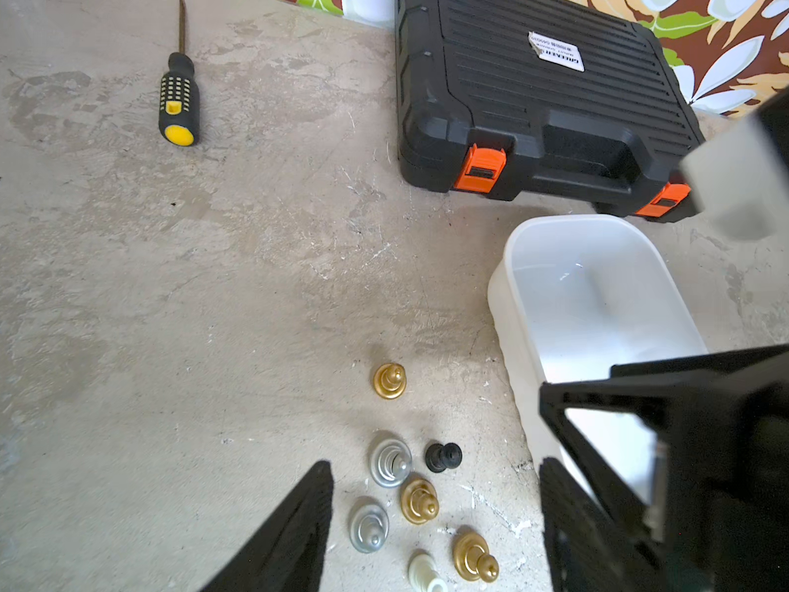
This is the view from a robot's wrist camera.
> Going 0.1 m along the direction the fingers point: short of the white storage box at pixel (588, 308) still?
Yes.
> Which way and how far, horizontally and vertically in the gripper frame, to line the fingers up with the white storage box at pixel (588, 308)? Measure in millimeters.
It's 150 mm right and 81 mm down.
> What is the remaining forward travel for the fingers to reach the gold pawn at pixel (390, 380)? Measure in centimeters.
Roughly 13.1 cm ahead of the tips.
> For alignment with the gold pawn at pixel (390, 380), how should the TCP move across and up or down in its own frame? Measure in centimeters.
It's 3.8 cm left and 8.1 cm down.
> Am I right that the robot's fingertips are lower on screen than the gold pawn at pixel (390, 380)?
Yes.
